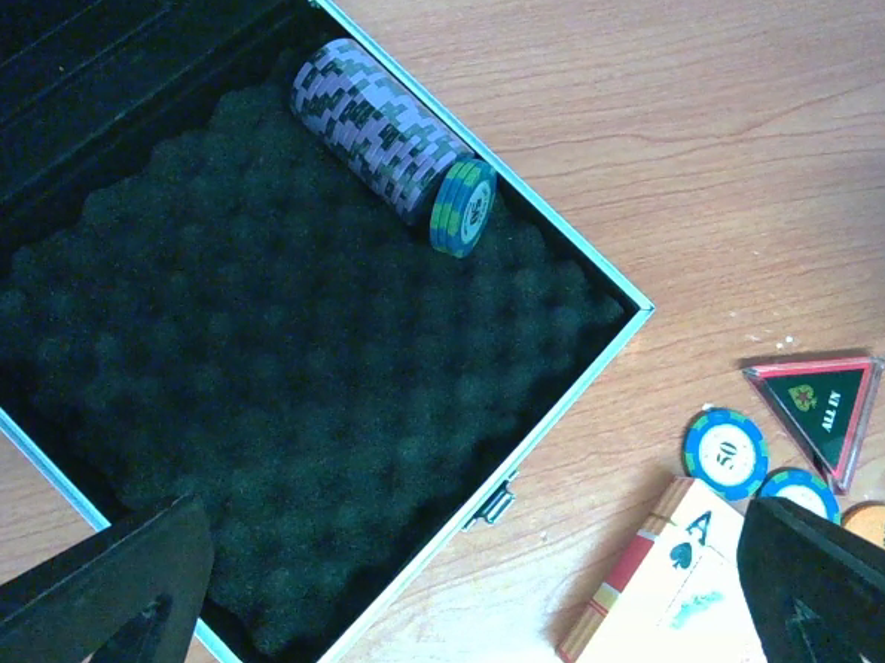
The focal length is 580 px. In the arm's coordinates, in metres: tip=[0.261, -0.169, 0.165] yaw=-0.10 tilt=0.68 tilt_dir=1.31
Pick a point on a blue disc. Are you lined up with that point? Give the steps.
Blue disc: pixel (725, 446)
Spot straight below the gripper: (429, 494)
Gap right in the picture ≈ 0.134 m
Gap up in the picture ≈ 0.018 m
Picture right, in the arm's axes = (cos(yaw), sin(yaw)) = (cos(-0.10), sin(-0.10)) = (0.995, -0.100)
Picture up, in the arm's axes = (-sin(yaw), cos(yaw)) = (0.100, 0.995)
Move = gap right · picture right + gap up · picture up = 0.134 · (0.995, -0.100) + 0.018 · (0.100, 0.995) = (0.135, 0.005) m
Target = tip + move = (0.261, -0.169) + (0.135, 0.005) = (0.396, -0.164) m
Distance to move = √(0.135² + 0.005²) = 0.135 m
Lined up (within 0.02 m)? 0.135 ≥ 0.02, so no
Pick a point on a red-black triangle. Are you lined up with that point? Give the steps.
Red-black triangle: pixel (821, 399)
Spot straight below the gripper: (429, 494)
Gap right in the picture ≈ 0.184 m
Gap up in the picture ≈ 0.041 m
Picture right, in the arm's axes = (cos(yaw), sin(yaw)) = (cos(-0.10), sin(-0.10)) = (0.995, -0.100)
Picture up, in the arm's axes = (-sin(yaw), cos(yaw)) = (0.100, 0.995)
Move = gap right · picture right + gap up · picture up = 0.184 · (0.995, -0.100) + 0.041 · (0.100, 0.995) = (0.187, 0.022) m
Target = tip + move = (0.261, -0.169) + (0.187, 0.022) = (0.448, -0.147) m
Distance to move = √(0.187² + 0.022²) = 0.188 m
Lined up (within 0.02 m)? 0.188 ≥ 0.02, so no
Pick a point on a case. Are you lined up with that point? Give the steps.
Case: pixel (232, 335)
Spot straight below the gripper: (429, 494)
Gap right in the picture ≈ -0.079 m
Gap up in the picture ≈ 0.060 m
Picture right, in the arm's axes = (cos(yaw), sin(yaw)) = (cos(-0.10), sin(-0.10)) = (0.995, -0.100)
Picture up, in the arm's axes = (-sin(yaw), cos(yaw)) = (0.100, 0.995)
Move = gap right · picture right + gap up · picture up = -0.079 · (0.995, -0.100) + 0.060 · (0.100, 0.995) = (-0.073, 0.068) m
Target = tip + move = (0.261, -0.169) + (-0.073, 0.068) = (0.188, -0.101) m
Distance to move = √((-0.073)² + 0.068²) = 0.100 m
Lined up (within 0.02 m)? 0.100 ≥ 0.02, so no
